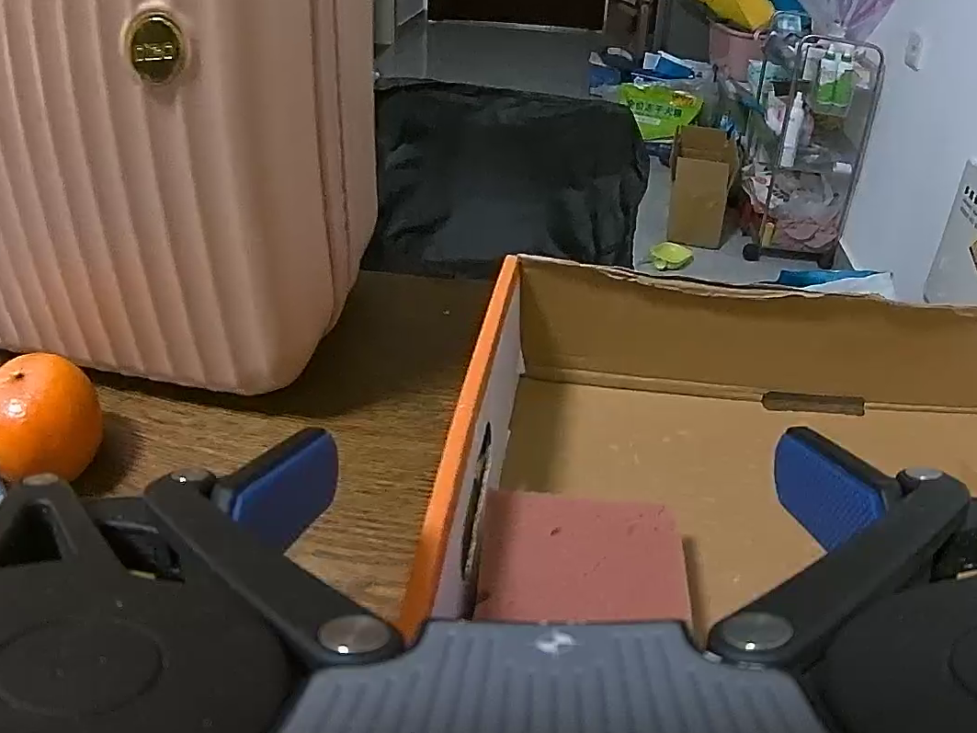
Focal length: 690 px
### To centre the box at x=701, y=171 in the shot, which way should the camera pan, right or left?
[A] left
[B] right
B

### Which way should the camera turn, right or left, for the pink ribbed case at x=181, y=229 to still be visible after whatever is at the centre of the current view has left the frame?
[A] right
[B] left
B

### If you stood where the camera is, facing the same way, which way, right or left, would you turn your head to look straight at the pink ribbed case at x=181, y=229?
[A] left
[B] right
A

